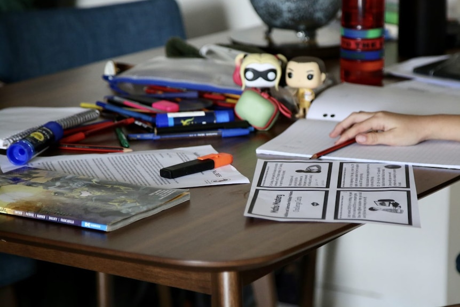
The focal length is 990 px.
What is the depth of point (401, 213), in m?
1.47
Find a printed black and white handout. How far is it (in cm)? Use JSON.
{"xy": [334, 193], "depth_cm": 153.6}
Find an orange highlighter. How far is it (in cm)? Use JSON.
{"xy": [197, 165], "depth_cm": 164.0}
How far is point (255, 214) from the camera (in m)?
1.47
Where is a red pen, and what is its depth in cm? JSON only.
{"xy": [94, 131], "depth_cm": 188.6}
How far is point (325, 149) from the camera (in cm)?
172.1
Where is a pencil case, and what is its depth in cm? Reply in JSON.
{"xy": [176, 76], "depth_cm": 208.6}
